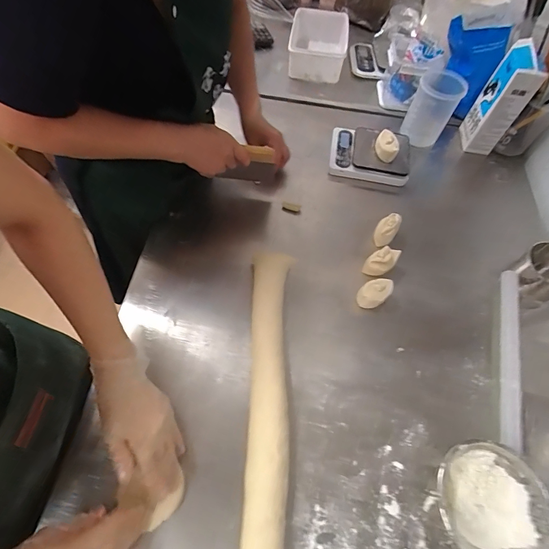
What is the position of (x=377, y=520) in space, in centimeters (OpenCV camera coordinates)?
(13.9, 33.2, 47.1)

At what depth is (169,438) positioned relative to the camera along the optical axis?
1.519 feet

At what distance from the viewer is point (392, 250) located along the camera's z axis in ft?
2.098

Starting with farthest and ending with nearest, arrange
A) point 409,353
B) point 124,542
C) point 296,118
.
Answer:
point 296,118
point 409,353
point 124,542

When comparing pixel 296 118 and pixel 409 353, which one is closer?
pixel 409 353

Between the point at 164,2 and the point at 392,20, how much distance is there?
91.1 centimetres

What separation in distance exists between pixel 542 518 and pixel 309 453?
306 millimetres

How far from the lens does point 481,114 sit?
777 mm

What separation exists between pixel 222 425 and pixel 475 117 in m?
0.850

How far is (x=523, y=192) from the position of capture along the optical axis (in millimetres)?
774

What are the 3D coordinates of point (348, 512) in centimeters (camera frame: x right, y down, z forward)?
(10.1, 32.3, 47.3)

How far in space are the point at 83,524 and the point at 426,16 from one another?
1.390 metres

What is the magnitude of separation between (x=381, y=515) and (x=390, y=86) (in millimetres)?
908

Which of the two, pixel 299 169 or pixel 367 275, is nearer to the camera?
pixel 367 275

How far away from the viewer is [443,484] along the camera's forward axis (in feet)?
1.612

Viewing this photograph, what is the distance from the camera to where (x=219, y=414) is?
0.532 metres

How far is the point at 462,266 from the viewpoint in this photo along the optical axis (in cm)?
66.8

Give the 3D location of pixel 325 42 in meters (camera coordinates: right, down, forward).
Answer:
(0.143, -0.656, 0.987)

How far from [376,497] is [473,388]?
0.235 meters

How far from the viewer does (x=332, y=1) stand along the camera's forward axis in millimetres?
1115

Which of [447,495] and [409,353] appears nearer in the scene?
[447,495]

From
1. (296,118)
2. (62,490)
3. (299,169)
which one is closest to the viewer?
(62,490)

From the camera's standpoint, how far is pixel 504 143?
0.813 meters
